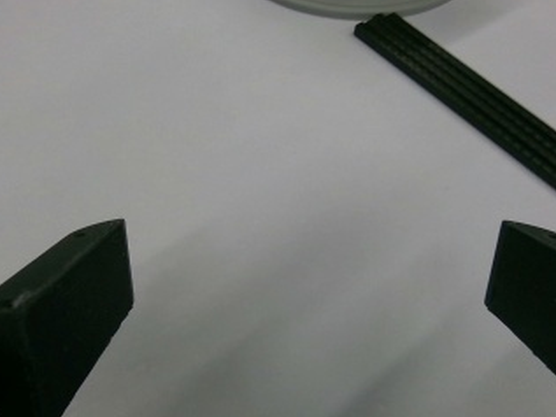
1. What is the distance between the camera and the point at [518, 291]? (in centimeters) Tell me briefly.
Depth: 8.3 cm.
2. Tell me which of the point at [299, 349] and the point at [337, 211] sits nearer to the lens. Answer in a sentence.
The point at [299, 349] is closest.
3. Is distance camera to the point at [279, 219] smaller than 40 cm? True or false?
True.
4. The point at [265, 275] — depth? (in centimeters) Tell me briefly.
Approximately 13.7 cm.
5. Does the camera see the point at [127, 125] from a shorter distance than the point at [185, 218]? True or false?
False.
